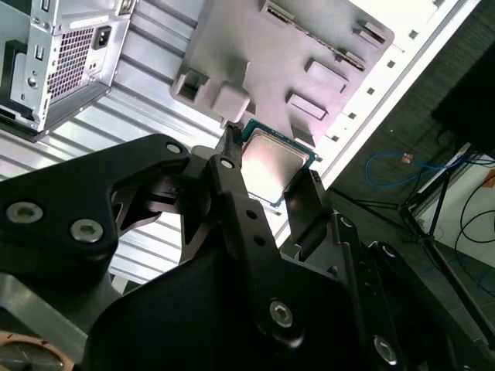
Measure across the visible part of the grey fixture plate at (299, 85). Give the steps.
Real span ≈ 21.6 cm
Edge pixels: (197, 28), (356, 89)
Span in pixels = √((356 − 197)² + (89 − 28)²) = 170 px
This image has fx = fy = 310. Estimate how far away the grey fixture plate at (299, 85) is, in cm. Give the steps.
Depth = focal length × real span / span in pixels = 310 × 21.6 / 170 = 39.4 cm
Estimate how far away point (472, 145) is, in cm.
106.3
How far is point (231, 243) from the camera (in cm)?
7.8
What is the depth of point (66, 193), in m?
0.070
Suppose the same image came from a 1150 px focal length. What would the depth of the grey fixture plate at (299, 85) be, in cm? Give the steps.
Depth = focal length × real span / span in pixels = 1150 × 21.6 / 170 = 146.1 cm
